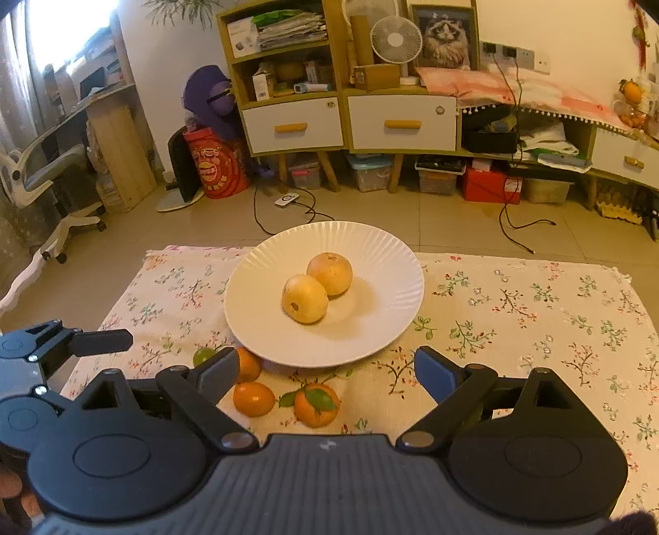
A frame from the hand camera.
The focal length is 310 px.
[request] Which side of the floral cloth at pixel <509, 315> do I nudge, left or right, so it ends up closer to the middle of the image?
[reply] right
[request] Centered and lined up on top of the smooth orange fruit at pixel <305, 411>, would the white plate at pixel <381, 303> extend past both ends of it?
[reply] yes
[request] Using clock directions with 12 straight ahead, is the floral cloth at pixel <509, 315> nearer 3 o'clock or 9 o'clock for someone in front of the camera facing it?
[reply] 9 o'clock
